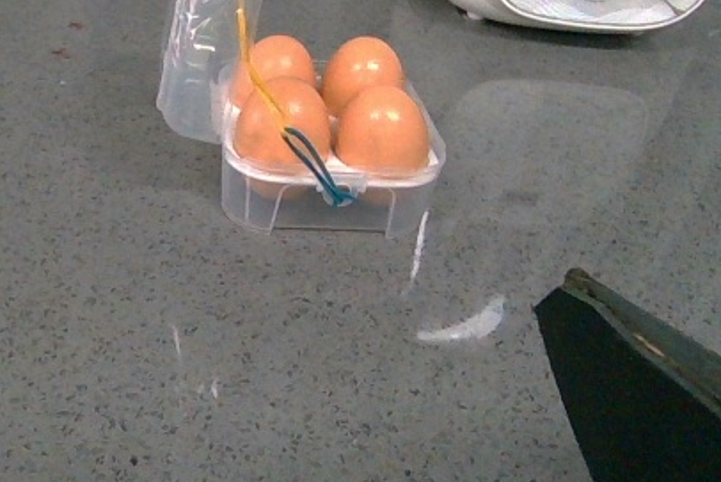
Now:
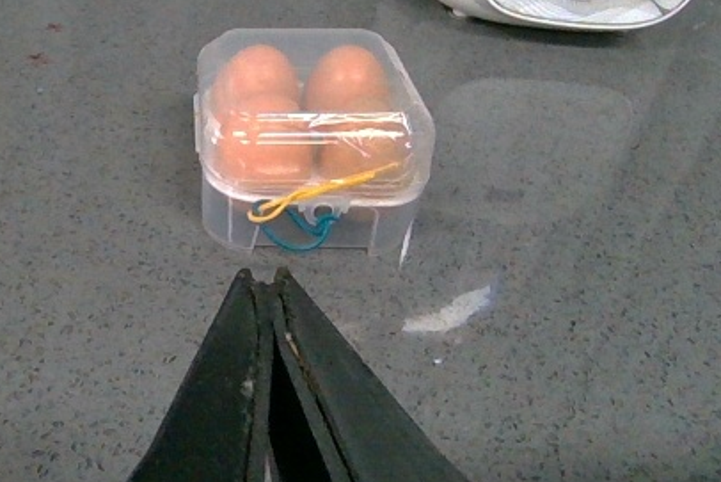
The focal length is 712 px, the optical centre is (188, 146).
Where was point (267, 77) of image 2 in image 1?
[286, 64]
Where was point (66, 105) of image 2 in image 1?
[88, 97]
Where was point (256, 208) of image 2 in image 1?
[274, 188]
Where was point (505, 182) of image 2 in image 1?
[520, 172]
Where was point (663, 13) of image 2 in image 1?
[676, 13]
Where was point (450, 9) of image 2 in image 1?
[464, 12]
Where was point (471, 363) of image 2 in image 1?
[487, 339]
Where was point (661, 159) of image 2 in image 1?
[676, 153]
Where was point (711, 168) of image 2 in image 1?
out of view
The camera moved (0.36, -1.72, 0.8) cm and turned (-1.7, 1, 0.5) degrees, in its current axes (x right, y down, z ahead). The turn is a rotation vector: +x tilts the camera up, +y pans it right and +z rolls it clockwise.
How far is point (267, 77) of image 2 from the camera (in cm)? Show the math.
Same point in image 1: (286, 64)
Lens distortion: small
Without the rotation = (286, 64) rotated by (1.7, -1, -0.5) degrees = (273, 42)
Parallax in y = 42 - 77 = -35 px
Pixels from centre = 42 - 146 = -104 px
Depth = (focal length * move down - pixels from centre * move ahead) / parallax = (712 * (-1.72) - (-104) * 0.8) / (-35) = (-1224.64 - (-83.2)) / (-35) = -1141.44 / (-35) = 32.6 cm
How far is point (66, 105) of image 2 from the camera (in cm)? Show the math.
Same point in image 1: (88, 97)
Lens distortion: small
Without the rotation = (88, 97) rotated by (1.7, -1, -0.5) degrees = (75, 77)
Parallax in y = 77 - 105 = -28 px
Pixels from centre = 77 - 146 = -69 px
Depth = (focal length * move down - pixels from centre * move ahead) / parallax = (712 * (-1.72) - (-69) * 0.8) / (-28) = (-1224.64 - (-55.2)) / (-28) = -1169.44 / (-28) = 41.8 cm
